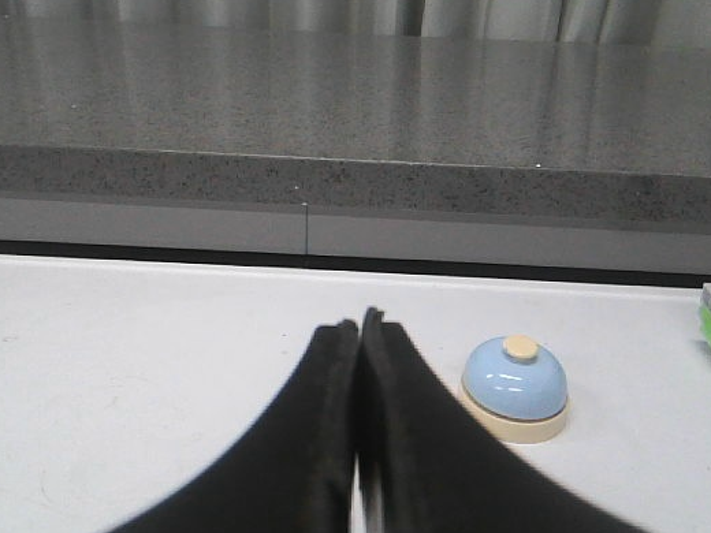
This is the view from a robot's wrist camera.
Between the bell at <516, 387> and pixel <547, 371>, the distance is 2 centimetres.
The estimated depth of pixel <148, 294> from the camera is 51 centimetres.
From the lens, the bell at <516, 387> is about 38 centimetres away.
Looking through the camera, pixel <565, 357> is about 46 centimetres away.
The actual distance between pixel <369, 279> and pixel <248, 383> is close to 16 centimetres.
